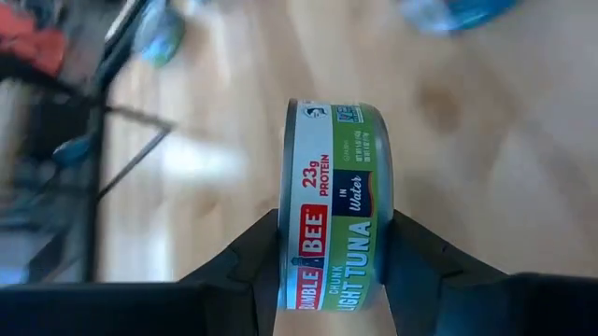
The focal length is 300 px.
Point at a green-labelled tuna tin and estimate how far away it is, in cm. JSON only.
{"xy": [334, 214], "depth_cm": 8.4}
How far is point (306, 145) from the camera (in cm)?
8.8
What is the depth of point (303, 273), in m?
0.086
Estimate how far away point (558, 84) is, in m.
0.140
